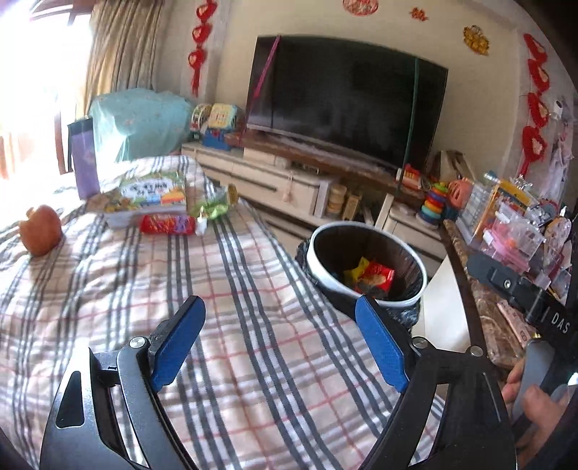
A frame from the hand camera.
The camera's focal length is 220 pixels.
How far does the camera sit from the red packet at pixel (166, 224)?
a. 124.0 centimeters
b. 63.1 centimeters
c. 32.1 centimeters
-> c. 32.1 centimeters
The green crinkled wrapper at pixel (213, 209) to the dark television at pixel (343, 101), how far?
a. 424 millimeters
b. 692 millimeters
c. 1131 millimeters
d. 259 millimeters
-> c. 1131 millimeters
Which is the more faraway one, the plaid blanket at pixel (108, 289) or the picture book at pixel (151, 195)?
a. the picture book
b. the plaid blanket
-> a. the picture book
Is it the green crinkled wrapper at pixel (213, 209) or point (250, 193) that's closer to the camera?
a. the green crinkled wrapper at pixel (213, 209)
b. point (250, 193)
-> a. the green crinkled wrapper at pixel (213, 209)
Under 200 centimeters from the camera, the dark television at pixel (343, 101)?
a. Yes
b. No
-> a. Yes
